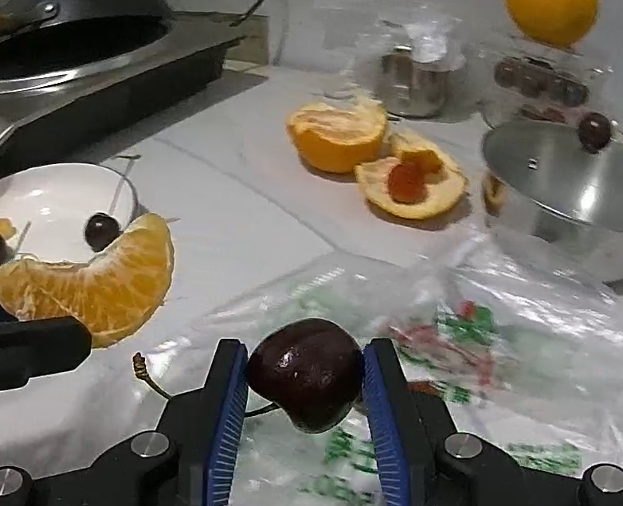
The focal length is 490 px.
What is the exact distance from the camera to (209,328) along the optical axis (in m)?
0.24

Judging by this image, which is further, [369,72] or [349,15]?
[349,15]

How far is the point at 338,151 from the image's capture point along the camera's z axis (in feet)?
1.34

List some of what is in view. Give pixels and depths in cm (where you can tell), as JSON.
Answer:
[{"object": "dark cherry", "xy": [306, 373], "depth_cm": 11.3}, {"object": "clear plastic bag", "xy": [589, 387]}]

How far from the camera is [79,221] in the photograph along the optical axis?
36.8 cm

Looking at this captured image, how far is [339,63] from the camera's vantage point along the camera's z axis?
2.177ft

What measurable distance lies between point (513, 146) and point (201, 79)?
39.3 cm

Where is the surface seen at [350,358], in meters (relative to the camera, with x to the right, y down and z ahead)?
(0.010, 0.026, 0.118)

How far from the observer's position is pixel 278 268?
343mm

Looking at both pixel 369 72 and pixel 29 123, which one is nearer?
pixel 29 123

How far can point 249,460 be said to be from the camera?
227 mm

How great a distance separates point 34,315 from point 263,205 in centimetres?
27.9

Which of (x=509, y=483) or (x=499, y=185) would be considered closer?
(x=509, y=483)

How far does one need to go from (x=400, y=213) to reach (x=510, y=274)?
5.70 inches

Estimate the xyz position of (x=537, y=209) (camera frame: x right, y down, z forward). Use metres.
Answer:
(0.154, -0.028, 0.309)

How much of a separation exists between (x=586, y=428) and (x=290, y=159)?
35.0 centimetres

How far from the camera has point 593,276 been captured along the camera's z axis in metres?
0.31

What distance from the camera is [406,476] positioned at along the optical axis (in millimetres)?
77
